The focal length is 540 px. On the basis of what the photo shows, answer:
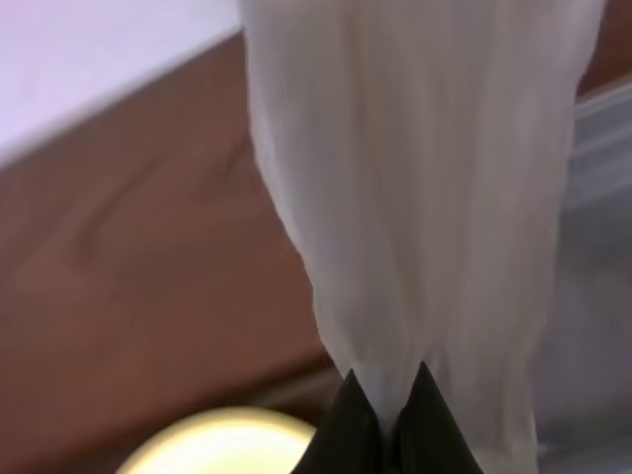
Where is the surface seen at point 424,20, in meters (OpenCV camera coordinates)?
(0.062, -0.123, 0.297)

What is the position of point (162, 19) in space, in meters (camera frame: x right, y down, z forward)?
(-0.102, -0.147, 0.372)

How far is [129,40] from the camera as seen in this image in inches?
14.97

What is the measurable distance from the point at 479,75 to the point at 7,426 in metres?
0.364

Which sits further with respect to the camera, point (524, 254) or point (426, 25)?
point (426, 25)

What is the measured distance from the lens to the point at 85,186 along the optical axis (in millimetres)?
405

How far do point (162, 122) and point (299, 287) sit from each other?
0.539ft

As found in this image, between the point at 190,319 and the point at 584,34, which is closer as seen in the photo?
the point at 584,34

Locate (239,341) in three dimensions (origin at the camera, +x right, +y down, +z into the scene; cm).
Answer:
(-4.4, 6.1, 33.1)

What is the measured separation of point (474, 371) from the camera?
261 mm

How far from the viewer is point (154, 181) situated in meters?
0.385

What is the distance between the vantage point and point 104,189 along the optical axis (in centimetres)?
39.9

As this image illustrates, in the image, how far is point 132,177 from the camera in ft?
1.288

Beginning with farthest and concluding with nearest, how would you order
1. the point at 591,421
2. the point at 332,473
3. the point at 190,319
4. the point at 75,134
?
the point at 75,134, the point at 190,319, the point at 591,421, the point at 332,473

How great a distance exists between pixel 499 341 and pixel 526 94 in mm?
135

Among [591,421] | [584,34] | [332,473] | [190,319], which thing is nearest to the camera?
[332,473]

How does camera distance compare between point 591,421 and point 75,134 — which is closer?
point 591,421

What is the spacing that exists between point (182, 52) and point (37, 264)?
0.593ft

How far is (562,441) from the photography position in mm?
249

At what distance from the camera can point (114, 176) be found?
1.308ft

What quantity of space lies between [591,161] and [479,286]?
9.4cm

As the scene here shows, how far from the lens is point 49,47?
0.367 metres
